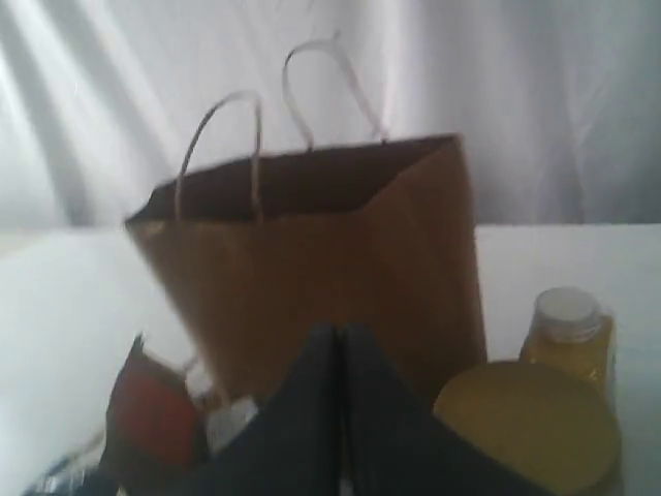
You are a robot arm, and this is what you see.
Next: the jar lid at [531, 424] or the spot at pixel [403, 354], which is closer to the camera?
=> the jar lid at [531, 424]
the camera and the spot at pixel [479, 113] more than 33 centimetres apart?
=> yes
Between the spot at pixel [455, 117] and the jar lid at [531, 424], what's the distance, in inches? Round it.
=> 23 inches
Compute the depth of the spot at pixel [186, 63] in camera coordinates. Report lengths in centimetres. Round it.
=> 94 centimetres
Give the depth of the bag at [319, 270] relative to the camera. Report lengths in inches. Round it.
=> 14 inches
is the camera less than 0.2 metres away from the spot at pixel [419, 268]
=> no
